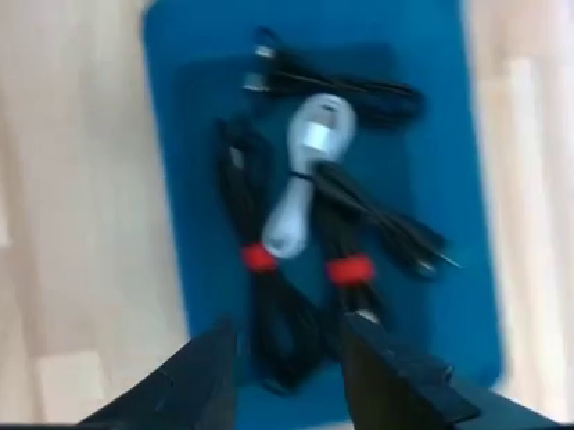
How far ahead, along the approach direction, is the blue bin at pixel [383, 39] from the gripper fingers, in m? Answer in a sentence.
The approach depth from the fingertips to the blue bin is about 0.243 meters.
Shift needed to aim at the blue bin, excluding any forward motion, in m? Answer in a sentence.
The gripper is lined up with the blue bin once it moves 0.079 meters right and 0.085 meters up.
